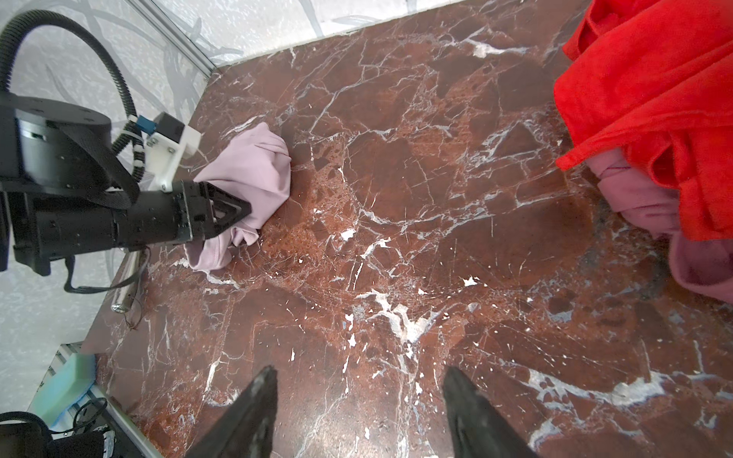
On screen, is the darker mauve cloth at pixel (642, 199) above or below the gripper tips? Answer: Above
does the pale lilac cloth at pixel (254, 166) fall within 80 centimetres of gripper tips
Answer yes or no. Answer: Yes
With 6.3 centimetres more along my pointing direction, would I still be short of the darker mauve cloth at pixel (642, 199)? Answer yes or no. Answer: Yes
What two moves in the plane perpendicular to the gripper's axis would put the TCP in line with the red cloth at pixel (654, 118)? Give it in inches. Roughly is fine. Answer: Right 8 inches, up 3 inches
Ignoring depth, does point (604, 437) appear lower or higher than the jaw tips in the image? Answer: Lower
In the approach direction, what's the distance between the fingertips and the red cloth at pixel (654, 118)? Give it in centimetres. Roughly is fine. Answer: Approximately 11 centimetres
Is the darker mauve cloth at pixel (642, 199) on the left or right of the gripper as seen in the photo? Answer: Right
